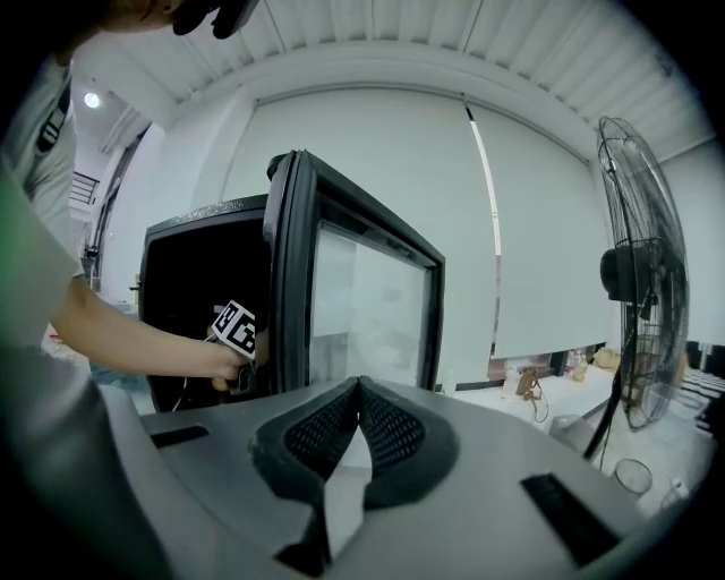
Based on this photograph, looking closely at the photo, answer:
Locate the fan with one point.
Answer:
[634,273]

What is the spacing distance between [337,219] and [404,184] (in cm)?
84.7

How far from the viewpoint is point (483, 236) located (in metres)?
0.783

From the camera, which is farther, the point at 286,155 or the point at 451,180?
the point at 451,180

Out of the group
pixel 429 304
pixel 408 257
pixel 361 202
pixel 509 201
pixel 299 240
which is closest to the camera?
pixel 299 240

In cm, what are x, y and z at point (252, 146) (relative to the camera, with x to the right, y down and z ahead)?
(-76.5, -99.9, 84.5)

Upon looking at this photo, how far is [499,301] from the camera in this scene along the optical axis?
781mm

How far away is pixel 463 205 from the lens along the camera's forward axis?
30.97 inches

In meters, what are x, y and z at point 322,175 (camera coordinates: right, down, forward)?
(-0.032, -0.091, 0.117)

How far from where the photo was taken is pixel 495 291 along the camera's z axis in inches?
30.77

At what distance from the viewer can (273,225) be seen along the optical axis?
11.8 cm

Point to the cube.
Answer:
(236, 330)

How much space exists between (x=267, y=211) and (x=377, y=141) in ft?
3.530

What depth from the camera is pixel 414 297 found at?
0.337 meters

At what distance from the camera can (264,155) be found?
838 millimetres

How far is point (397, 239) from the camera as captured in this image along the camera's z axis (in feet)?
0.749

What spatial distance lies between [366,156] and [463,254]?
747mm

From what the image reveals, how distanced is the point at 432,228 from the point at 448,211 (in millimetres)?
139

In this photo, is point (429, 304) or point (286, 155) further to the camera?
point (429, 304)
